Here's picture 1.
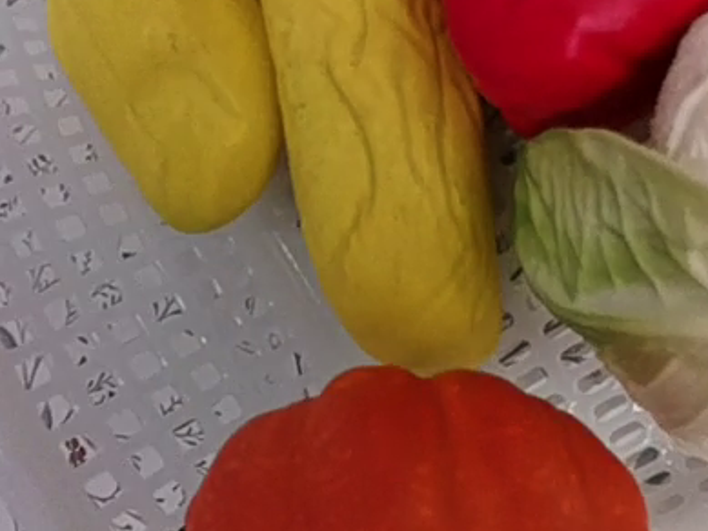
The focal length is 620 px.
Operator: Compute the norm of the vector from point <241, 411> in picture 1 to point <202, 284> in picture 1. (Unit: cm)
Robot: About 4.0 cm
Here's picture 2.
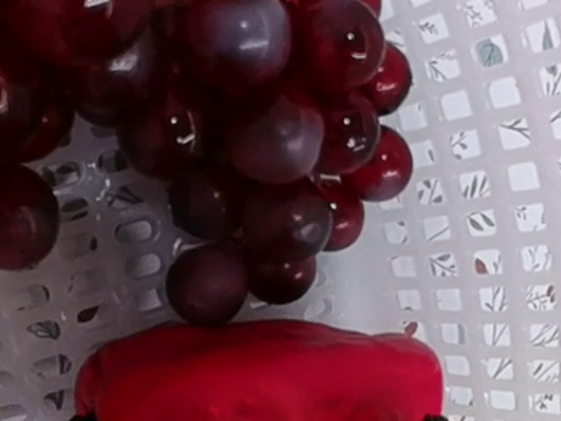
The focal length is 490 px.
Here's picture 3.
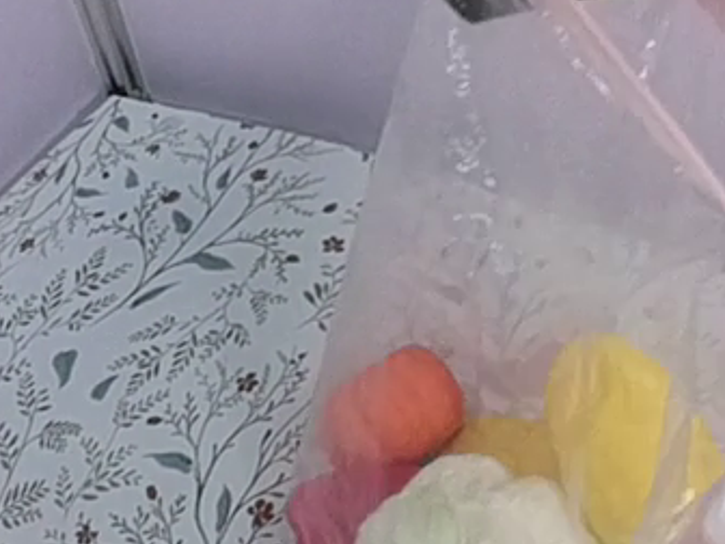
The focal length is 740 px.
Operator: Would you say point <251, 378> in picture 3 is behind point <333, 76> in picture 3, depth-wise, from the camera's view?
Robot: No
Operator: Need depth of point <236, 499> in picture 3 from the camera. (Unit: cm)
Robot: About 40.1 cm
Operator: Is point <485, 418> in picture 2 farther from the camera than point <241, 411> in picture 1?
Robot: No
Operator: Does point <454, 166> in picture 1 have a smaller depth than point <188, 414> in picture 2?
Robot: No
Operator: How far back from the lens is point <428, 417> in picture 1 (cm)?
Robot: About 8.0 cm
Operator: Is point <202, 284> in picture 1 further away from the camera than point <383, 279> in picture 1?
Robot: Yes
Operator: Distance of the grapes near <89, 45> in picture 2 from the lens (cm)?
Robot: About 5.7 cm
